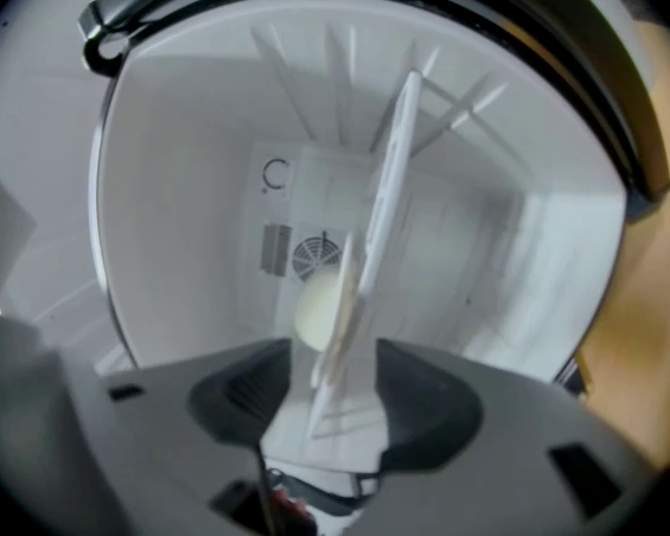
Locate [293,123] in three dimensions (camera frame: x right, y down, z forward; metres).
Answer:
(-0.042, -0.150, 0.151)

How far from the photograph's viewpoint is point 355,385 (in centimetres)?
26.6

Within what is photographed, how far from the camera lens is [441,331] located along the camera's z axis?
289 millimetres

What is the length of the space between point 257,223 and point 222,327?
0.183 metres

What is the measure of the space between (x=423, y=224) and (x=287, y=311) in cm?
26.7

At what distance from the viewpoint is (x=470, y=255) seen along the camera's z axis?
0.252 m

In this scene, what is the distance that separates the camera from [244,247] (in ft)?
0.896

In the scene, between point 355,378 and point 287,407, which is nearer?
point 287,407

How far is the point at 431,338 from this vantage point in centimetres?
30.8

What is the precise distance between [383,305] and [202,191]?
303mm

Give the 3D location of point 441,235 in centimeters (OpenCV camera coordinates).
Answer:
(16.3, -4.8, 24.9)

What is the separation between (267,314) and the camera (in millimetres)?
317

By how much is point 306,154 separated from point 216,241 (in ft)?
0.566

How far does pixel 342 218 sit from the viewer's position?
0.823 ft

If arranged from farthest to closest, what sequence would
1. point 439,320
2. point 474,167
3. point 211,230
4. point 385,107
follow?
point 439,320 > point 211,230 > point 474,167 > point 385,107

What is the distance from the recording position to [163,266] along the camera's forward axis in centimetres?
13.1

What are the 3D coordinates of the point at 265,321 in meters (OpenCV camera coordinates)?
(-0.133, 0.105, 0.323)

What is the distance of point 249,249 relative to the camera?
0.275 m

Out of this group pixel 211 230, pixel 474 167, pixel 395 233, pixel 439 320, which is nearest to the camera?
pixel 474 167

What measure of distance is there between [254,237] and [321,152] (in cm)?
16.6

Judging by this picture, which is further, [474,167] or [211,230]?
[211,230]

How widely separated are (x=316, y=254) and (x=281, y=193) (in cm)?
10.4

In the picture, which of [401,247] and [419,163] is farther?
[401,247]
